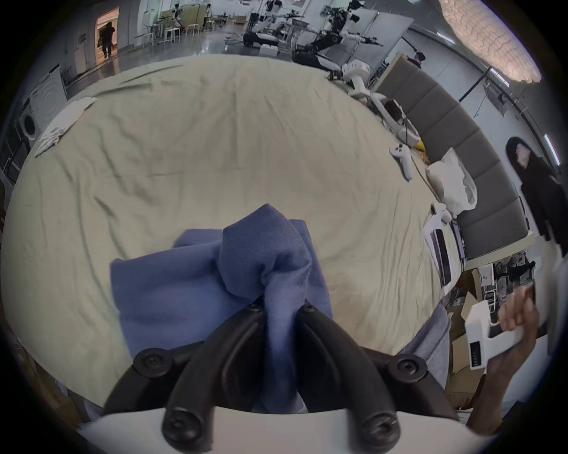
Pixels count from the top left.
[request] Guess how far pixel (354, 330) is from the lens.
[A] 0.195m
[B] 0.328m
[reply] [A]
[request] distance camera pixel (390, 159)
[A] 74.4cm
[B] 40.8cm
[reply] [B]
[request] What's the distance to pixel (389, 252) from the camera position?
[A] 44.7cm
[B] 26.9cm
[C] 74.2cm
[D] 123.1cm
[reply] [B]
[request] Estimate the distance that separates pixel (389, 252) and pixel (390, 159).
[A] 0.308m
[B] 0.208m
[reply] [A]
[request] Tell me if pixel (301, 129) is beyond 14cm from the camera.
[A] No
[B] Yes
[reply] [B]
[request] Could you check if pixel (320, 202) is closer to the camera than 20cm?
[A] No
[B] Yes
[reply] [A]
